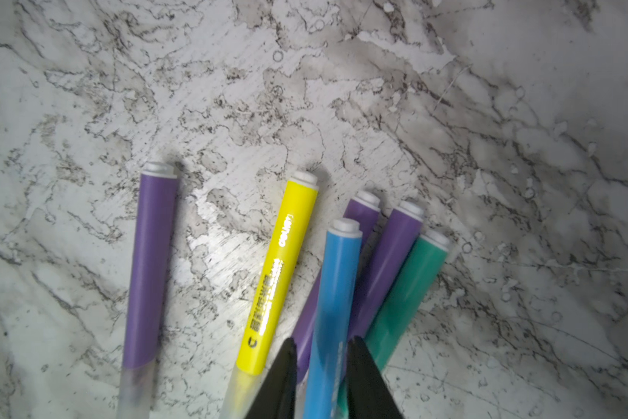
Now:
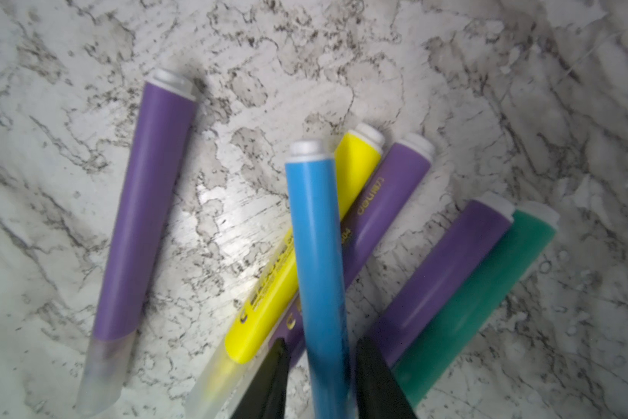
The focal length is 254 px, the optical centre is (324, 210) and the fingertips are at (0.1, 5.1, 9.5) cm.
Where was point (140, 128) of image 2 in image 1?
[141, 206]
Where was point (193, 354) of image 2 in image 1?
[202, 373]
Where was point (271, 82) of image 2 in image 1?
[228, 153]
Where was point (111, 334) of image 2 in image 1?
[136, 363]
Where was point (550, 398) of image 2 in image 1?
[507, 361]
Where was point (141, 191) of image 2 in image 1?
[146, 249]
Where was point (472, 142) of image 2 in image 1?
[382, 164]
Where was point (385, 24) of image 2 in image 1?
[300, 97]
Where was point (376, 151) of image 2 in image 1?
[313, 189]
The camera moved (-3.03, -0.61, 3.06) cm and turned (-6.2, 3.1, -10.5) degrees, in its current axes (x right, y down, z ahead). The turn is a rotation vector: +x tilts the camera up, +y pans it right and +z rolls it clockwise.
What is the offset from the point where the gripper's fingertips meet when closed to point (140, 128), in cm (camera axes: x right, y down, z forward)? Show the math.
In image 1: (141, 206)
Lens distortion: small
Without the rotation = (141, 206) rotated by (6.2, -3.1, 10.5) degrees = (123, 141)
Shift in x = 123 - 140 = -17 px
Pixels from centre = 123 - 324 = -201 px
Depth = (focal length * move right - pixels from centre * move ahead) / shift = (254 * (-3.03) - (-201) * 3.06) / (-17) = (-769.62 - (-615.06)) / (-17) = -154.56 / (-17) = 9.1 cm
Right of the camera ≈ -6.6 cm
Down from the camera ≈ -2.7 cm
From the fingertips = (right, down, depth) - fingertips = (-6.6, -2.7, 9.1) - (0.1, 5.1, 9.5) = (-6.7, -7.8, -0.4) cm
If I closed now, would that point be between the fingertips? no
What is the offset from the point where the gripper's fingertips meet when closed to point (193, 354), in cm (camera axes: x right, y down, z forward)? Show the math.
In image 1: (202, 373)
Lens distortion: small, but non-square pixels can throw off triangulation
Depth ≈ 11.6 cm
Right of the camera ≈ -6.0 cm
Down from the camera ≈ 6.2 cm
From the fingertips = (right, down, depth) - fingertips = (-6.0, 6.2, 11.6) - (0.1, 5.1, 9.5) = (-6.1, 1.1, 2.1) cm
If I closed now, would that point be between the fingertips? no
